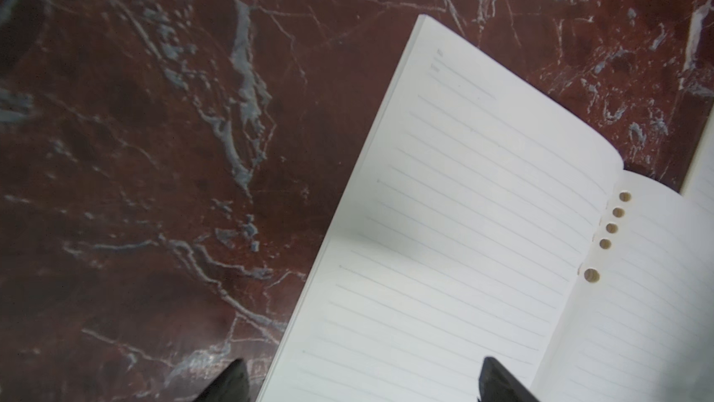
Operator: Sliding the notebook seen at x=499, y=246 straight sideways in the image until it meets the page seen at x=619, y=372, which direction would it travel: left or right?
Robot: Right
Operator: Turn the image upside down: which of the notebook seen at x=499, y=246 or the page seen at x=619, y=372 would now appear lower?
Robot: The notebook
Operator: If one sentence says the notebook seen at x=499, y=246 is not left of centre and another says the notebook seen at x=499, y=246 is not right of centre, which sentence is correct, the first or the second?
Robot: The first
